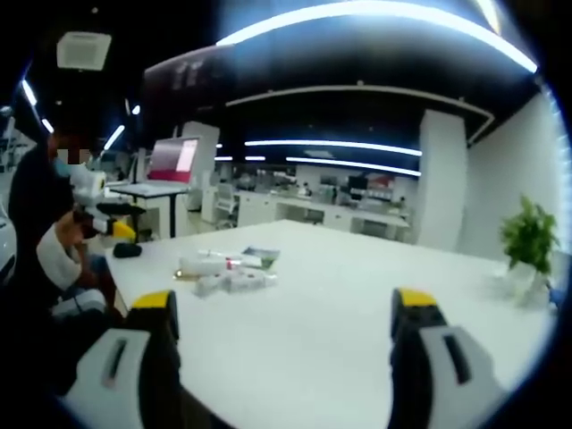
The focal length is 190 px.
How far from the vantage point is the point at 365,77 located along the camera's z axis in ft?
6.381

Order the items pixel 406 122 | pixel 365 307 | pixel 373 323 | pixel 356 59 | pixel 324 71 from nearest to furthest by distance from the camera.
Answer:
pixel 373 323, pixel 365 307, pixel 356 59, pixel 324 71, pixel 406 122

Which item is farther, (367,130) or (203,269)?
(367,130)

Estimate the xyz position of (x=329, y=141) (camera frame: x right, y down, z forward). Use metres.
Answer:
(1.132, -1.784, 4.399)

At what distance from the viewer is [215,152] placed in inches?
188.53

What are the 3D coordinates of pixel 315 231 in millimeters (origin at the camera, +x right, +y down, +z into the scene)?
(180, 110, 1092)

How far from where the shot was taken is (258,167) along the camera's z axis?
5.020m

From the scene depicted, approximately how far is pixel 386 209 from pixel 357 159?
1602mm

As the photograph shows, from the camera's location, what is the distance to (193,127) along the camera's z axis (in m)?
4.138

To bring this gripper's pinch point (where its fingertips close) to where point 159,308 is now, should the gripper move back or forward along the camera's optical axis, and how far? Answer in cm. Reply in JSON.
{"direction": "back", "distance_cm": 5.4}

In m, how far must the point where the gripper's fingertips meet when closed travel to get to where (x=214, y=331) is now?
0.214

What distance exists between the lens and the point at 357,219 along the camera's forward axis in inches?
105.39

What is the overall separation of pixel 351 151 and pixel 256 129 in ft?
8.835

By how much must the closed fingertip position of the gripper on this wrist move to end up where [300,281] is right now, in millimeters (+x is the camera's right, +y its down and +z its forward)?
(31, 124, 330)

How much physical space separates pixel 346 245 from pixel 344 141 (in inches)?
162.61

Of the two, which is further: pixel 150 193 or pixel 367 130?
pixel 367 130

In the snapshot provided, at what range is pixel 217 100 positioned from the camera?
0.629m

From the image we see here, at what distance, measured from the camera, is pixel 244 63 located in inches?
84.56

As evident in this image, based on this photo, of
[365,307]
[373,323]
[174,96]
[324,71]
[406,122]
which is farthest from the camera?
[406,122]

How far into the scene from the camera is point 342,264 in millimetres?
593

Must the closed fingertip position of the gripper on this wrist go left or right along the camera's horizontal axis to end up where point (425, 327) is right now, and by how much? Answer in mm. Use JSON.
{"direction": "right", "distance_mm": 51}

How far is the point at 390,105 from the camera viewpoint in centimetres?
249.5

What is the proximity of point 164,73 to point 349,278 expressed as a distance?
1.206 meters

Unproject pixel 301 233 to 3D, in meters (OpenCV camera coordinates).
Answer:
(0.092, 0.114, 0.993)

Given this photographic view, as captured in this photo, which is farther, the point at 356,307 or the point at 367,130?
the point at 367,130

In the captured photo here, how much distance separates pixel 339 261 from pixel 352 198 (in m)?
4.703

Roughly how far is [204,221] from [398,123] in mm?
4636
